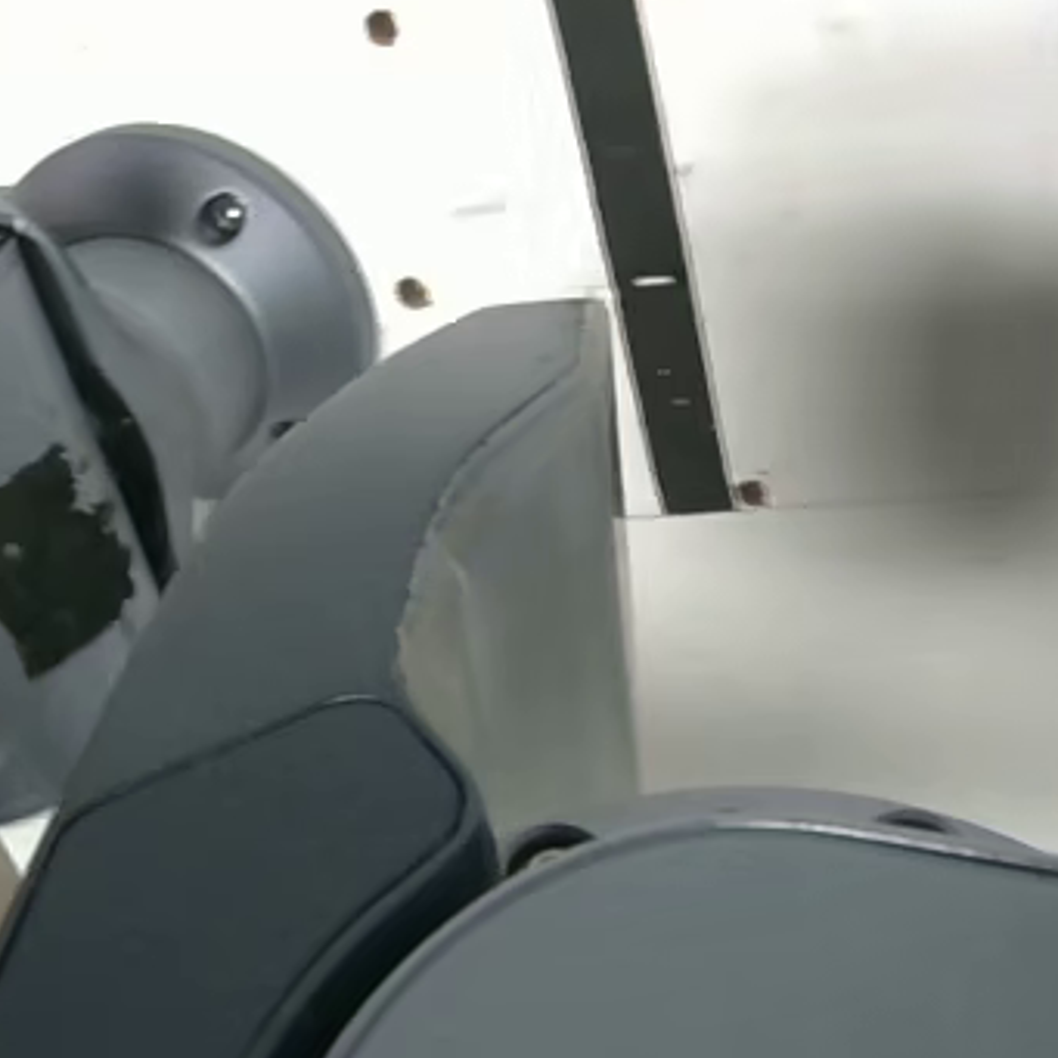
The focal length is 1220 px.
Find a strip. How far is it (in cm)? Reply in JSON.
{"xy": [637, 206], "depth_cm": 29.2}
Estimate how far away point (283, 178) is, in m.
0.30
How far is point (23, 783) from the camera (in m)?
0.25
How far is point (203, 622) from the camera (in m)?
0.08
